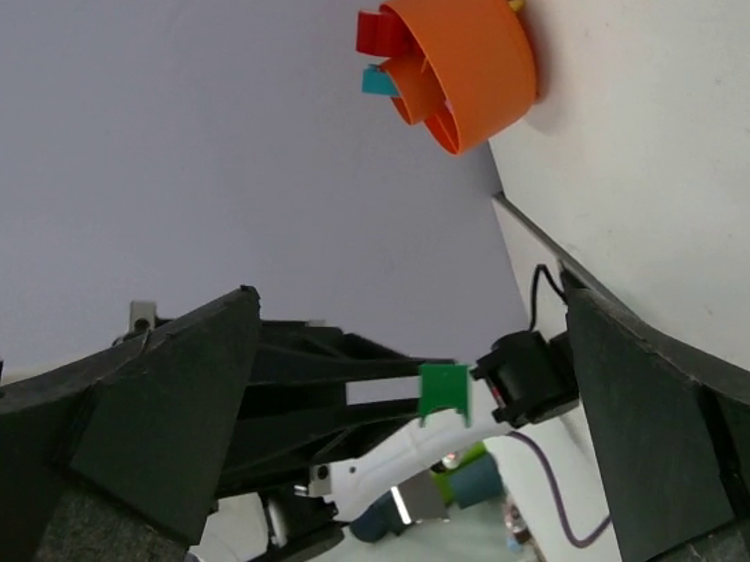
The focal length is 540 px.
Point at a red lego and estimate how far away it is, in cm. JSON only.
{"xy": [382, 34], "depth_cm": 43.5}
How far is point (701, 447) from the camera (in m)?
0.07
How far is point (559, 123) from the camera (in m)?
0.48
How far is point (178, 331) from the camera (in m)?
0.11
